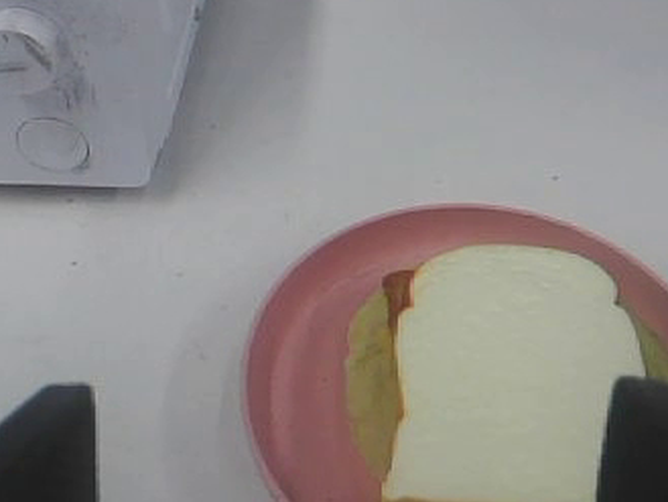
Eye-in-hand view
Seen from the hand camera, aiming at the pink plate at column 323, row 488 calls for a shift down.
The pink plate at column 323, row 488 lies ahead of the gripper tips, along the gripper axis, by 25.2cm.
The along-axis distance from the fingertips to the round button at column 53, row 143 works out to 39.6cm.
